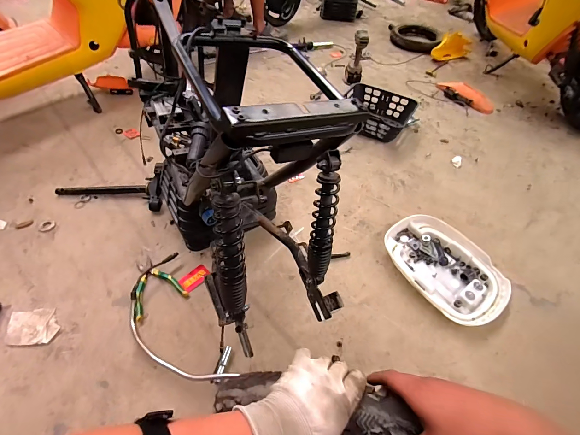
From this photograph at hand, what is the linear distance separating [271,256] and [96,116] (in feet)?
3.916

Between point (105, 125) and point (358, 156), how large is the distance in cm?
120.3

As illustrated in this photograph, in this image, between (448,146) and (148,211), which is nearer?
(148,211)

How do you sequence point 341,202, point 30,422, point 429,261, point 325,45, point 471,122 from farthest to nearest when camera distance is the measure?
point 325,45 > point 471,122 > point 341,202 > point 429,261 > point 30,422

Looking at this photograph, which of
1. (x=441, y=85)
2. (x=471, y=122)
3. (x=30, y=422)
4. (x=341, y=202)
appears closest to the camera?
(x=30, y=422)

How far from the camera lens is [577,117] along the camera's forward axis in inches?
62.28

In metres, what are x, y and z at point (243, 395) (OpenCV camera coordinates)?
(-0.062, 0.235, 0.388)

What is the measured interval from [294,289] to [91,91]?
1.445 metres

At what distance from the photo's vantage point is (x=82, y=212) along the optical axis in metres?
1.051

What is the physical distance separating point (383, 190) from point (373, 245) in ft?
0.984

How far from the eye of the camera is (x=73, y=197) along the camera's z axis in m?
1.088

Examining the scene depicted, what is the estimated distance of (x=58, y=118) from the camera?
4.632ft

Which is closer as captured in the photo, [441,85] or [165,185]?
[165,185]

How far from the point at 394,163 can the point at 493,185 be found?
1.517 ft

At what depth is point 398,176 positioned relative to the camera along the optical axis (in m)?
1.259

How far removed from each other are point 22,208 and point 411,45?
2481 mm

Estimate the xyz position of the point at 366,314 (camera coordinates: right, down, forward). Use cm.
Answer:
(22.0, 28.0, 83.9)

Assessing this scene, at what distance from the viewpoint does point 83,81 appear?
145.7cm

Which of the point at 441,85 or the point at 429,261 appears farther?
the point at 441,85

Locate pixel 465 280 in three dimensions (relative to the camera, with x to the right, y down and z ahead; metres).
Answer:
(0.561, 0.201, 0.934)

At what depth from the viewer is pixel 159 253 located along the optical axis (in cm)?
94.2

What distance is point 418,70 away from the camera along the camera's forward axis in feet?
6.561

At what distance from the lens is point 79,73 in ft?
4.646
